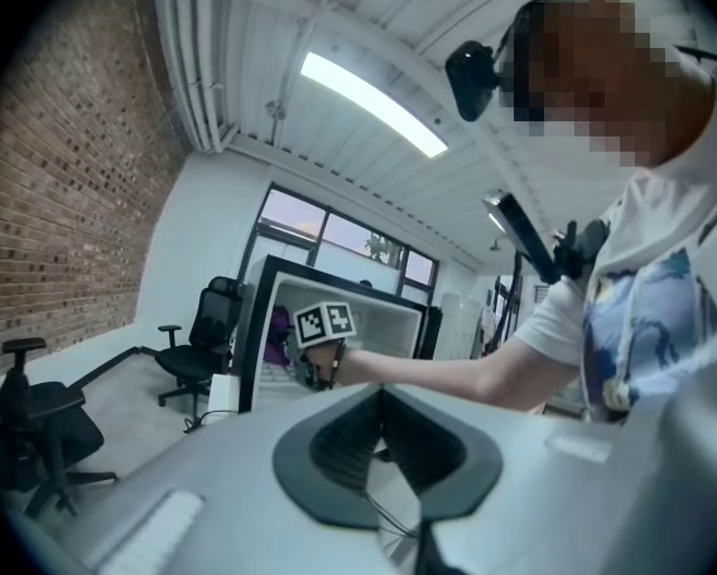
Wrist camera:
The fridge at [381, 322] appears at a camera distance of 20.6 in.
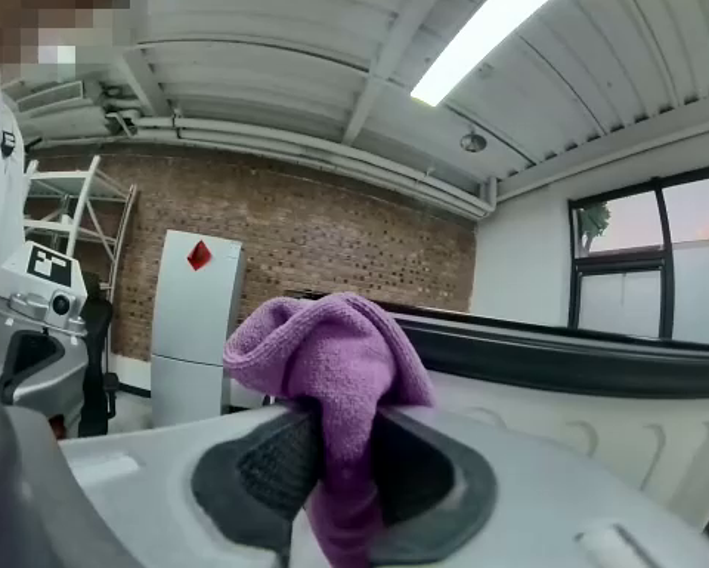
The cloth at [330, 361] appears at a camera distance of 3.4 in.
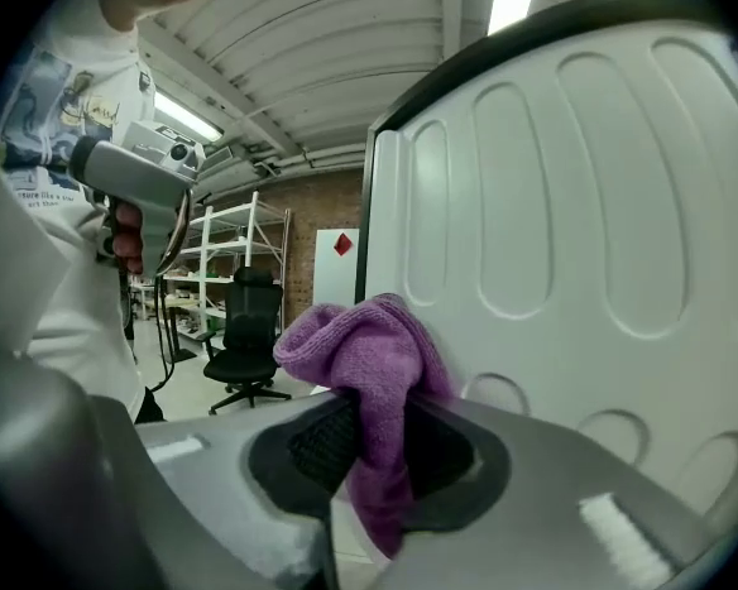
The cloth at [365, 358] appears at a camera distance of 3.4 in.
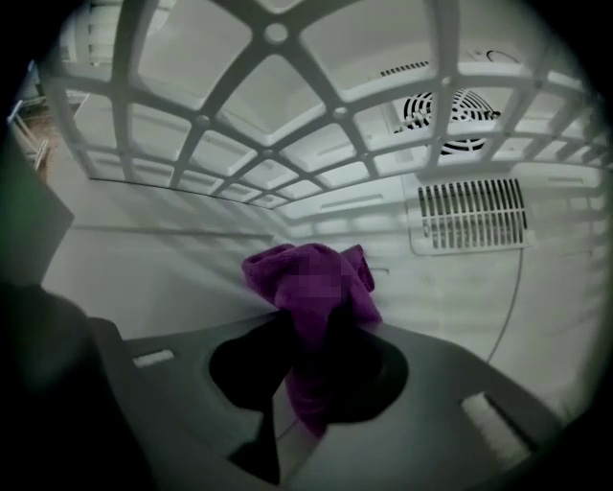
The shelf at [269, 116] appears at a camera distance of 5.4 in.
